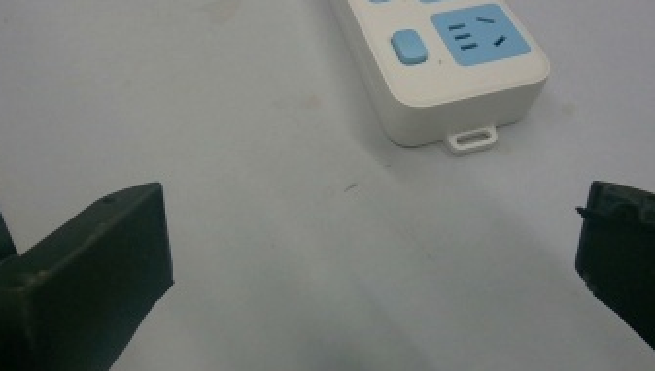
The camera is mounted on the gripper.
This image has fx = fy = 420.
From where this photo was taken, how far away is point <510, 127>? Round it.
19 cm
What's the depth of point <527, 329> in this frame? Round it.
15 cm
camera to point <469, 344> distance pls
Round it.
15 cm
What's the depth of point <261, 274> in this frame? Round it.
16 cm
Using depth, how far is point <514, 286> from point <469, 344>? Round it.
3 cm
